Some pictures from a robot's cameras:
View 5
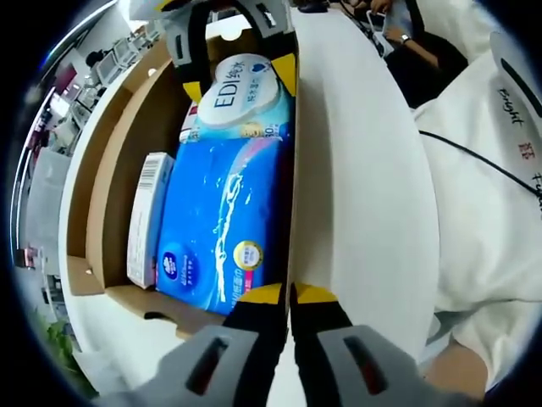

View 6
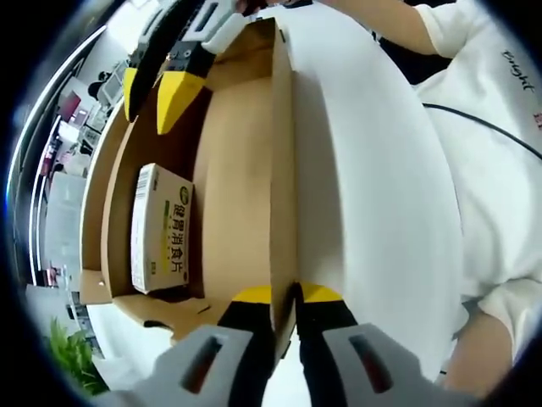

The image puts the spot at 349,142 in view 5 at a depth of 0.18 metres.
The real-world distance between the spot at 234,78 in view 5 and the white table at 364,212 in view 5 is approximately 0.18 metres.
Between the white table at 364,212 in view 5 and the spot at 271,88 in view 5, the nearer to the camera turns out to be the spot at 271,88 in view 5.
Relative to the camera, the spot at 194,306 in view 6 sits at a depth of 0.12 metres.
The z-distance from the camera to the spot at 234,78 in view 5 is 0.14 metres.
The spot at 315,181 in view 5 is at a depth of 0.17 metres.
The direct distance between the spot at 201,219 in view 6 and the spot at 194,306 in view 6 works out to 0.09 metres.
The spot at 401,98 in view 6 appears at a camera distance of 0.15 metres.
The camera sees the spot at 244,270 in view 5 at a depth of 0.11 metres.
